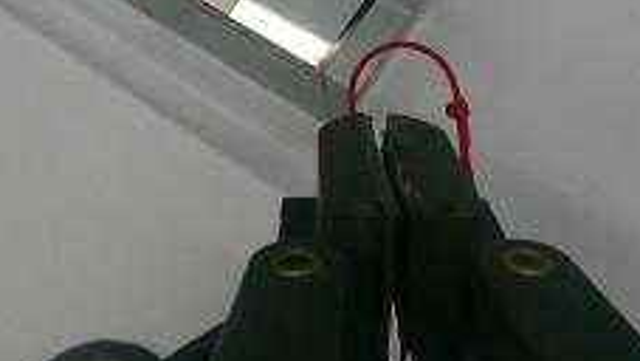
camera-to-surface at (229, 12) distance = 187mm
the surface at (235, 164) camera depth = 176mm
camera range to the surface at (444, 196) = 79mm
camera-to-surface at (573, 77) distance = 176mm
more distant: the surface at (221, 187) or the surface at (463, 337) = The surface at (221, 187)
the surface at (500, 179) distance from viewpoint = 170mm
